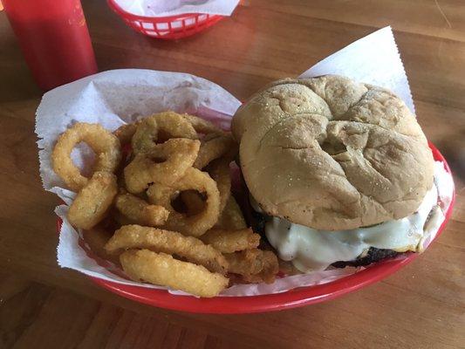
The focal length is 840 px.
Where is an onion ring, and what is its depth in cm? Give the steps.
Location: (167, 245)
Opposite edges: (114, 234), (225, 259)
Size in pixels = √((225 − 114)² + (259 − 234)²) = 114 px
True size ≈ 6.5 cm
Depth = focal length × true size ÷ size in pixels = 840 × 6.5 ÷ 114 = 47.9 cm
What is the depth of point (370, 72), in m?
0.580
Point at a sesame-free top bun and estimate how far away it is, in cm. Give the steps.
Location: (331, 153)
Opposite edges: (232, 129), (431, 176)
Size in pixels = √((431 − 232)² + (176 − 129)²) = 204 px
True size ≈ 11.6 cm
Depth = focal length × true size ÷ size in pixels = 840 × 11.6 ÷ 204 = 47.8 cm
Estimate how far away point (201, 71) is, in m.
0.660
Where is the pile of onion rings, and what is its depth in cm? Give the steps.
Location: (163, 204)
Opposite edges: (69, 129), (273, 281)
Size in pixels = √((273 − 69)² + (281 − 129)²) = 254 px
True size ≈ 15.1 cm
Depth = focal length × true size ÷ size in pixels = 840 × 15.1 ÷ 254 = 49.9 cm
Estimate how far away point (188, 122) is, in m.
0.539
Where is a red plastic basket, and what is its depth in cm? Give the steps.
Location: (273, 299)
Opposite edges: (95, 282), (441, 233)
Size in pixels = √((441 − 95)² + (282 − 233)²) = 349 px
True size ≈ 19.9 cm
Depth = focal length × true size ÷ size in pixels = 840 × 19.9 ÷ 349 = 47.9 cm
